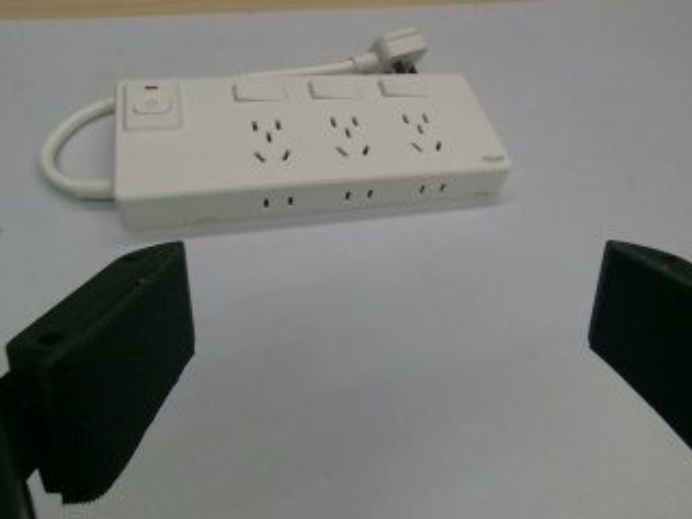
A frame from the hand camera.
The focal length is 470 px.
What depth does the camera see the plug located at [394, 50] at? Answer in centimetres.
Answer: I'd estimate 30.0 centimetres.
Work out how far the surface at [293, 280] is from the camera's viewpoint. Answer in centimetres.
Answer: It's about 23.6 centimetres away.
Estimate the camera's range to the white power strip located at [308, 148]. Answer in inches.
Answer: Around 9.9 inches.
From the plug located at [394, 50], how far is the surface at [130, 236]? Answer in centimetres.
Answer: Roughly 19.5 centimetres.
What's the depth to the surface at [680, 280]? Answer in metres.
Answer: The camera is 0.076 metres from the surface at [680, 280].
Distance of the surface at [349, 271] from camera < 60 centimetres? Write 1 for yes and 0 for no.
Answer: 1
